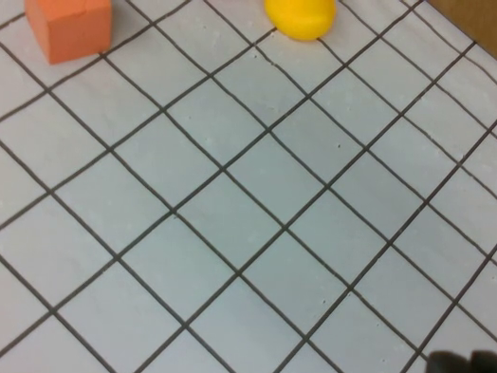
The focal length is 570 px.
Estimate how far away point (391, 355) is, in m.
0.304
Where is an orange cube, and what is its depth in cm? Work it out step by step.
Location: (71, 28)
Edge pixels: (34, 31), (110, 31)
Size in pixels = 110 - 34 = 76 px
Real size: about 4.0 cm
Distance from the camera = focal length * real size / size in pixels = 570 * 4.0 / 76 = 30.0 cm
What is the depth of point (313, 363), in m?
0.292
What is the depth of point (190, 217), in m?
0.307
